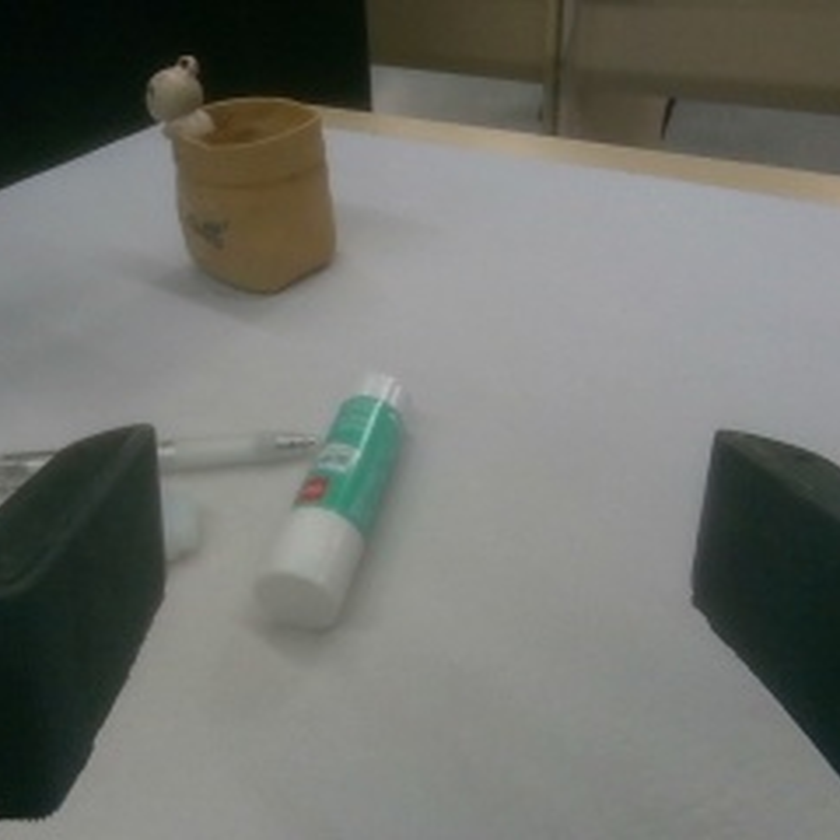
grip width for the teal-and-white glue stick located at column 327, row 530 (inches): 1
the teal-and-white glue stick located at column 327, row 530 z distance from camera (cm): 22
